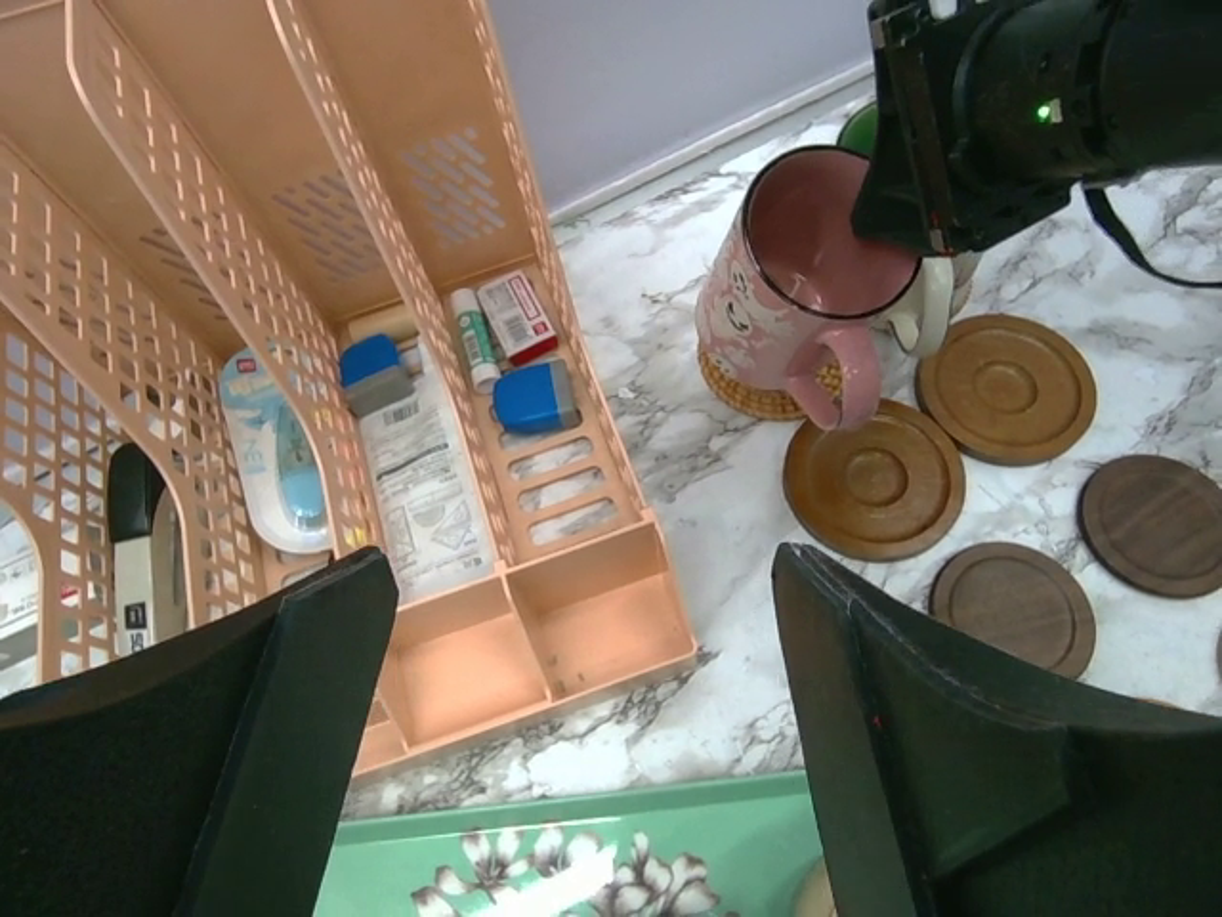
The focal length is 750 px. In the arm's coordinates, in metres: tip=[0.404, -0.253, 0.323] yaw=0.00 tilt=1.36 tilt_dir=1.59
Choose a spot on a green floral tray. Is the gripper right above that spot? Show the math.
Green floral tray: pixel (728, 849)
Going straight down, the gripper lands at: (654, 753)
Offset right in the image: about 0.038 m
Offset up in the image: about -0.049 m
Image right, in the arm's axes = (cos(yaw), sin(yaw)) = (cos(0.00), sin(0.00)) = (1.000, 0.000)
Image up, in the arm's axes = (-sin(yaw), cos(yaw)) = (0.000, 1.000)
Move = offset right * image right + offset up * image up = 0.038 * (1.000, 0.000) + (-0.049) * (0.000, 1.000) = (0.038, -0.049) m
Goal = tip + move = (0.404, -0.253) + (0.038, -0.049) = (0.442, -0.302) m
Length of the move = sqrt(0.038^2 + (-0.049)^2) = 0.062 m
Lined up (within 0.02 m)? 0.062 >= 0.02, so no
